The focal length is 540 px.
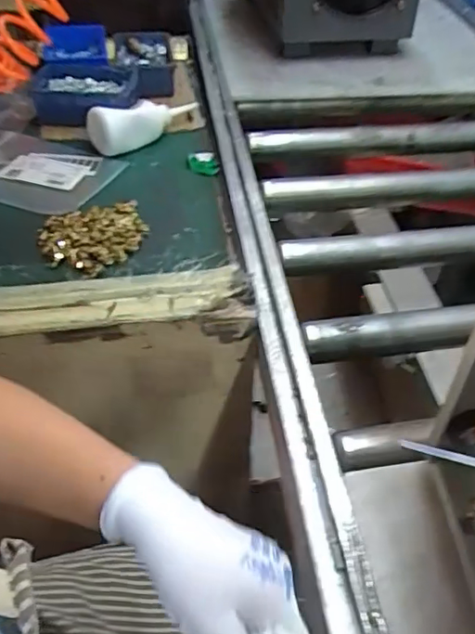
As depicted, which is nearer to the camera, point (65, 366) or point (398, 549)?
point (398, 549)

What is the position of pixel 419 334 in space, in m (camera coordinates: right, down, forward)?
(0.209, 0.021, 0.608)

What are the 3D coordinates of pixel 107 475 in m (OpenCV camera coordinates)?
(-0.079, 0.097, 0.330)

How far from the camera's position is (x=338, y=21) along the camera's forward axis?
1.10 metres

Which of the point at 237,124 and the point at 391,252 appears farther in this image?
the point at 237,124

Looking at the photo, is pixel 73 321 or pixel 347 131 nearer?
pixel 73 321

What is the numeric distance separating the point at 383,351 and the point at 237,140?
1.508ft

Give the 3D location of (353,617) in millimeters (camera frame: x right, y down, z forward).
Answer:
(86, 222, 377)

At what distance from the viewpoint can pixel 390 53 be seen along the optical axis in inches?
46.36

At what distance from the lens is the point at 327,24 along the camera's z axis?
110.5 cm

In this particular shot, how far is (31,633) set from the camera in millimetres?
268

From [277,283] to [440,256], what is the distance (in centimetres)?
25.1

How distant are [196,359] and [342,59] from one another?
85.2 centimetres

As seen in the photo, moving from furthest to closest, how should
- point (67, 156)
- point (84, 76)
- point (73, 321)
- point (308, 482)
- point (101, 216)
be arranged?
1. point (84, 76)
2. point (67, 156)
3. point (101, 216)
4. point (73, 321)
5. point (308, 482)

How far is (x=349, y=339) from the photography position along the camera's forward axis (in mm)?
596

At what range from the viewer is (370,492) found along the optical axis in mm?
435

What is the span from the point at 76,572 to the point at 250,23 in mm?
1192

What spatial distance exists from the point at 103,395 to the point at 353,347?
289mm

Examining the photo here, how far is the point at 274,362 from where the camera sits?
54.1 centimetres

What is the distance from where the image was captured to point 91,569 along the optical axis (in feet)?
1.90

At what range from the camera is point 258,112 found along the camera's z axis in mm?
1087

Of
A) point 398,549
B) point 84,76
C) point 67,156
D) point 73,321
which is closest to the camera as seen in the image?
point 398,549

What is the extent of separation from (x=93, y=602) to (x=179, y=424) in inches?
8.53
